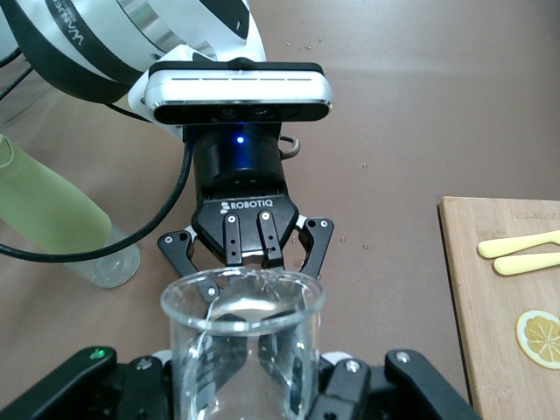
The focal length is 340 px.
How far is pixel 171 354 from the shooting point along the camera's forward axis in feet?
0.401

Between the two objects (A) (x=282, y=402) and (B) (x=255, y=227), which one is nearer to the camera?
(A) (x=282, y=402)

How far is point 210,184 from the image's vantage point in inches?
8.90

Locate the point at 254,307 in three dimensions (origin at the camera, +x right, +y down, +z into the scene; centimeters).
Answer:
(-1.1, 3.9, 13.7)

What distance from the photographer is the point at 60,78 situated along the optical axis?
0.253 meters

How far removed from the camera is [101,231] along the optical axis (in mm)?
385

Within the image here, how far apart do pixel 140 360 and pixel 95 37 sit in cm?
22.3

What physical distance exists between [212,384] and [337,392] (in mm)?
38

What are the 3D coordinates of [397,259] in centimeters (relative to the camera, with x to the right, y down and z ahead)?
(14.8, 6.1, 43.3)

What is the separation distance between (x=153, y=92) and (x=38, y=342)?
0.385 m

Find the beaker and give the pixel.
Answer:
[241,351]

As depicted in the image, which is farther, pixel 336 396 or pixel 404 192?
pixel 404 192

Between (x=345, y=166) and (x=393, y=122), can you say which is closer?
(x=345, y=166)

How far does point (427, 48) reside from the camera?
650 mm

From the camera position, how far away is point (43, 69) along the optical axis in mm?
248

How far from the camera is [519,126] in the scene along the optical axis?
534mm

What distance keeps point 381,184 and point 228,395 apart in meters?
0.435

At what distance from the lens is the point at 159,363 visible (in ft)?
0.373
